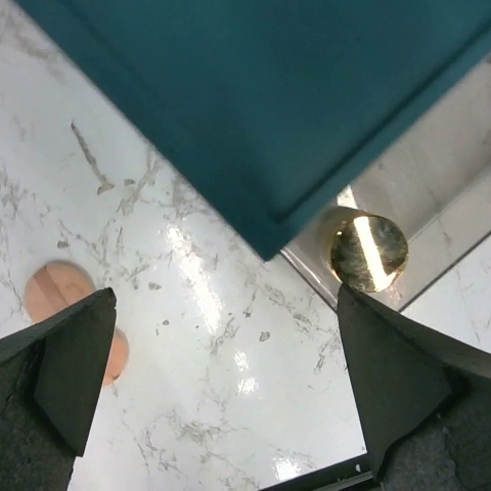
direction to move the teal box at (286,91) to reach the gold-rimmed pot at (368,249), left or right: right
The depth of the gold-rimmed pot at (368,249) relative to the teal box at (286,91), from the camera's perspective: farther.
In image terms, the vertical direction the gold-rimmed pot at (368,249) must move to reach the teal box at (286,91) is up.
